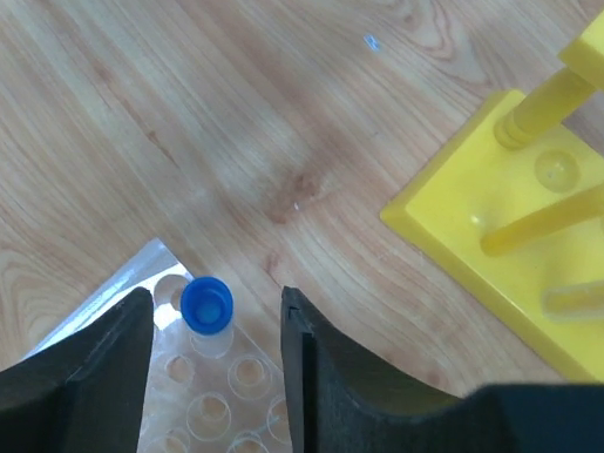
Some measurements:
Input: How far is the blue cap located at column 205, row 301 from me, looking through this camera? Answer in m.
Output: 0.120 meters
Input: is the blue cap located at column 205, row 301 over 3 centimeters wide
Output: nope
